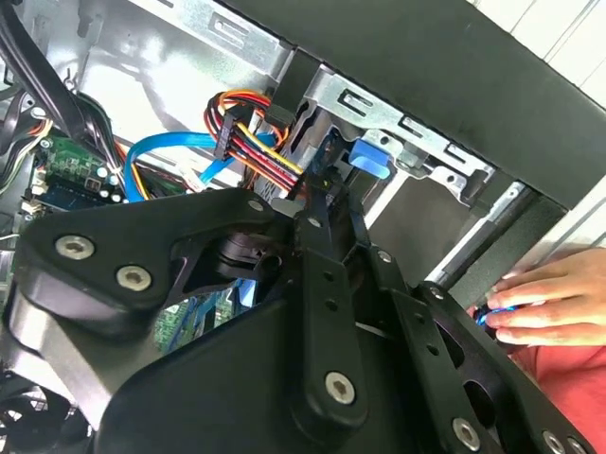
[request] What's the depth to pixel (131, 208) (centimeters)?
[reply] Approximately 8.4 cm
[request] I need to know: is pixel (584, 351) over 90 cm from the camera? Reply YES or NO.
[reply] NO
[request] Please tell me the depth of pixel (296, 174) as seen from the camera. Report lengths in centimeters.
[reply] Approximately 15.4 cm
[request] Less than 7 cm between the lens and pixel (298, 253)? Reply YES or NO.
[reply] NO
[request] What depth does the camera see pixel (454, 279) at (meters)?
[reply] Approximately 0.175 m
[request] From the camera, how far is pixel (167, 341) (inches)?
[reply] Approximately 15.8 in
